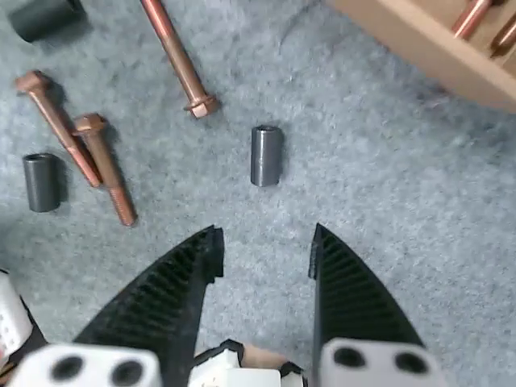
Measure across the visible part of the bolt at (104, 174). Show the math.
Real size ≈ 6.6 cm
Endpoints: (86, 115), (118, 216)
Size in the image = √((118 − 86)² + (216 − 115)²) = 106 px
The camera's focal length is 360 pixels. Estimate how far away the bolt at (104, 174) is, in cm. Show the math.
Depth = focal length × real size / size in the image = 360 × 6.6 / 106 = 22.4 cm
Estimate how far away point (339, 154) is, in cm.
22.4
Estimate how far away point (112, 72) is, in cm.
21.4
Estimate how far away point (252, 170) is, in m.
0.22
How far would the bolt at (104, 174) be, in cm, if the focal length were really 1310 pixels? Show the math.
Depth = focal length × real size / size in the image = 1310 × 6.6 / 106 = 81.6 cm
